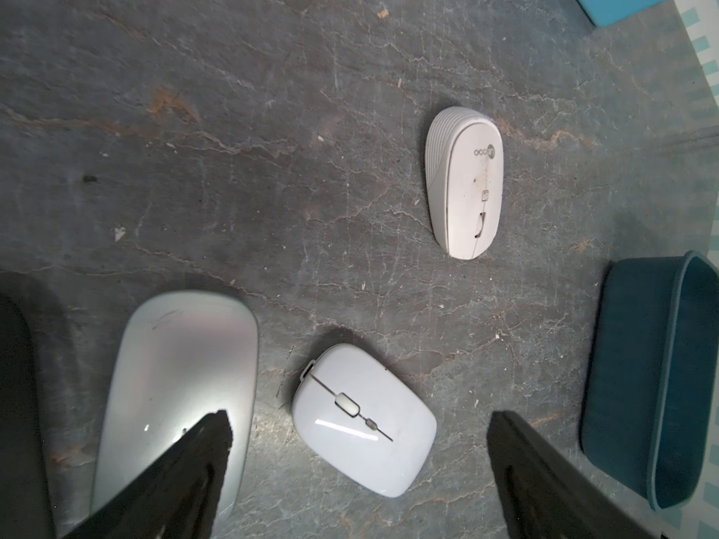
* **jaw tips to the white mouse located at column 360, row 418 forward along the gripper's pointing direction:** 49 mm
